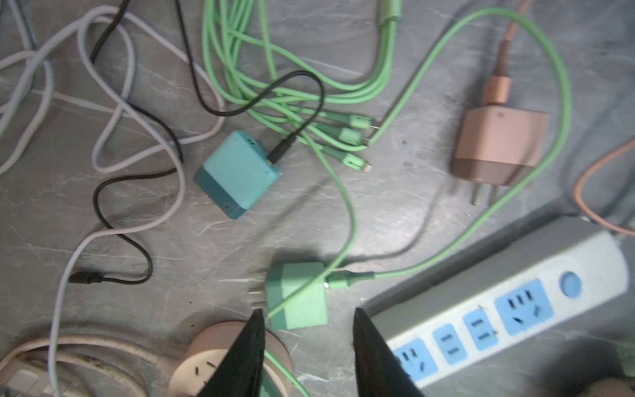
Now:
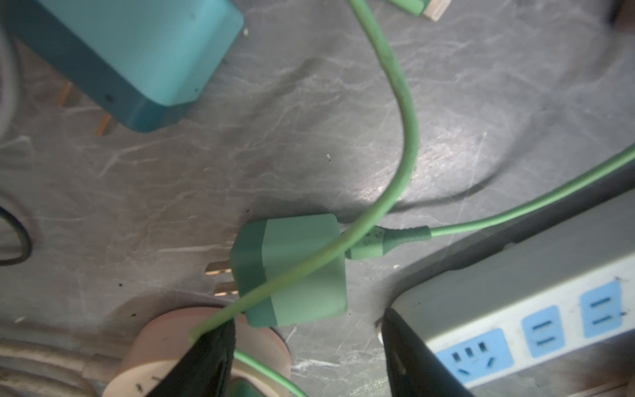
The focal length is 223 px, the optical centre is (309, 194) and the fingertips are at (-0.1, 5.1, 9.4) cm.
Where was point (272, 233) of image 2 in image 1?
[287, 271]
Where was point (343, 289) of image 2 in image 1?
[325, 306]
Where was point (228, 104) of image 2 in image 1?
[269, 203]
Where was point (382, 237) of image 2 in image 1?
[347, 275]
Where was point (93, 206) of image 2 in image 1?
[189, 251]
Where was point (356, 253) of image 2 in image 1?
[332, 284]
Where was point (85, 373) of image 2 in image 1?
[158, 363]
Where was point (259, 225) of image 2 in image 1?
[279, 266]
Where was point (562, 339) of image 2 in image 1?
[464, 351]
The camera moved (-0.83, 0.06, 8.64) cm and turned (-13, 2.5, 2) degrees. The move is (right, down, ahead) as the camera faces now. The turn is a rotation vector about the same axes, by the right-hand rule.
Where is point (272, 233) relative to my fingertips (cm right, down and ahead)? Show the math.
In image 1: (287, 271)
Lens distortion: small, but non-square pixels can throw off triangulation
Depth ≈ 9.3 cm
Right of the camera = (x − centre x) × depth ÷ focal length = (272 − 309) × 9.3 ÷ 223 = -1.5 cm
Down from the camera = (y − centre y) × depth ÷ focal length = (233 − 194) × 9.3 ÷ 223 = 1.6 cm
Offset = (right, down, depth) − fingertips = (-1.5, 1.6, 9.3) − (-0.1, 5.1, 9.4) = (-1.4, -3.5, -0.1) cm
Is that point where the fingertips would close? no
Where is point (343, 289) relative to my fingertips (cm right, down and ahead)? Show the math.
In image 1: (325, 306)
Lens distortion: small, but non-square pixels can throw off triangulation
Depth ≈ 9.3 cm
Right of the camera ≈ 1.4 cm
Down from the camera ≈ 3.7 cm
Offset = (right, down, depth) − fingertips = (1.4, 3.7, 9.3) − (-0.1, 5.1, 9.4) = (1.5, -1.4, -0.1) cm
Is that point where the fingertips would close? maybe
